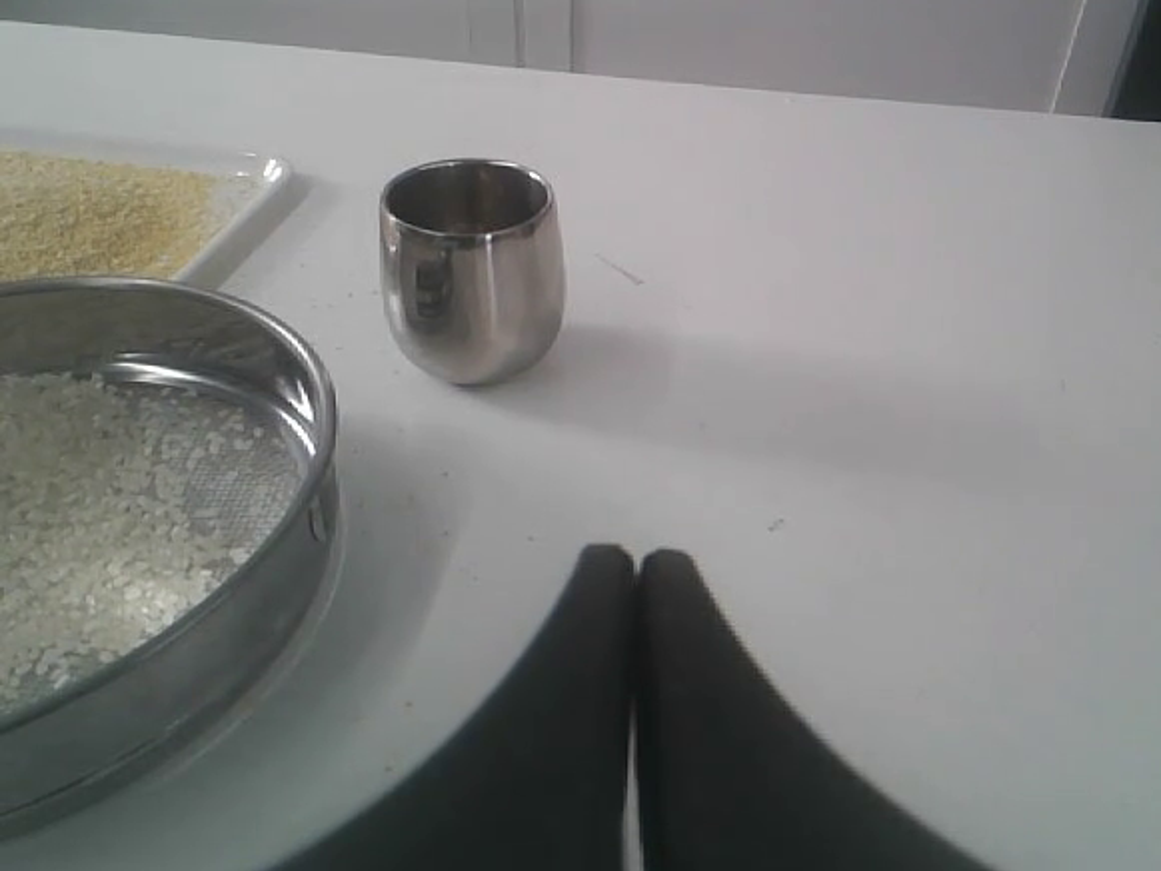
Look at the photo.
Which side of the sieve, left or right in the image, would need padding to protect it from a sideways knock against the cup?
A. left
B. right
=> B
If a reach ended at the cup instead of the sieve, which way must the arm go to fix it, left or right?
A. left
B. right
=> A
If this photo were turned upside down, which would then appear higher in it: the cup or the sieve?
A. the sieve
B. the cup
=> A
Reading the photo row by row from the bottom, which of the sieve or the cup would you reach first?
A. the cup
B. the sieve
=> B
